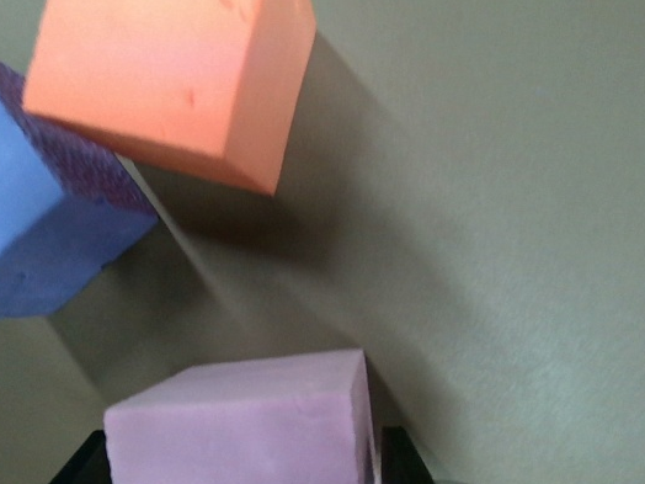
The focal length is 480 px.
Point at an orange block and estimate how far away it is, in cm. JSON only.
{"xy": [174, 65], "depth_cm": 11.4}
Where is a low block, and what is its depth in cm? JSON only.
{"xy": [10, 208], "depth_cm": 12.6}
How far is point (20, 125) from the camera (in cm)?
12.8
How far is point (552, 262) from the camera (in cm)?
15.3
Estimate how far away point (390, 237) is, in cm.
16.3
